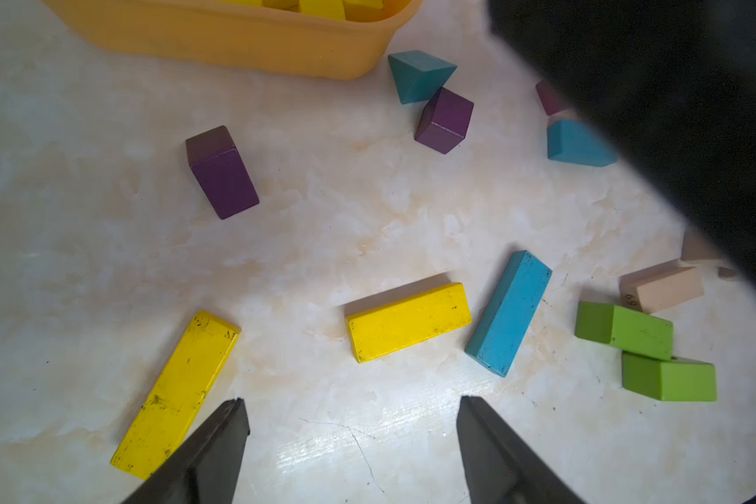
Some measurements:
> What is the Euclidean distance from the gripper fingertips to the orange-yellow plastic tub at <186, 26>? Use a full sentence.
The distance from the fingertips to the orange-yellow plastic tub is 20.8 centimeters.
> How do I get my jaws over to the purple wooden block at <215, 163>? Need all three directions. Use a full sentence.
Expressed in the hand's own frame, the displacement to the purple wooden block at <215, 163> is 8.3 centimeters left, 5.0 centimeters up and 12.3 centimeters forward.
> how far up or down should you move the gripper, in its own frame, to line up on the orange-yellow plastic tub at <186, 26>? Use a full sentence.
The up/down move of the end effector in its own frame that lines it up with the orange-yellow plastic tub at <186, 26> is 11.8 centimeters up.
